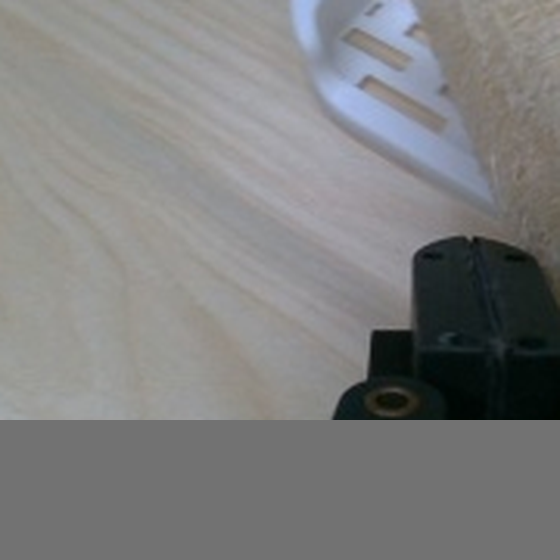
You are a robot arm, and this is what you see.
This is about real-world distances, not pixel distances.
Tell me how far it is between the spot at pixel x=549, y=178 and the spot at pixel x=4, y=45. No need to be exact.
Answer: 138 mm
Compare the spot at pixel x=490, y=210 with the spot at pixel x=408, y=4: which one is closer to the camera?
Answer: the spot at pixel x=490, y=210
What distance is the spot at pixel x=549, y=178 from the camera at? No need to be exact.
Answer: 97 mm
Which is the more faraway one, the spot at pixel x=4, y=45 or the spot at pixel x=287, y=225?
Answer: the spot at pixel x=4, y=45
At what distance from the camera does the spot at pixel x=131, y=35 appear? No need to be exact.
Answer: 173 mm
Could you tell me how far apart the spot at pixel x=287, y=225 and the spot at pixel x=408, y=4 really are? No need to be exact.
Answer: 61 mm
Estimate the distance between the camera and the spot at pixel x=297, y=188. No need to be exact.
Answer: 144 mm
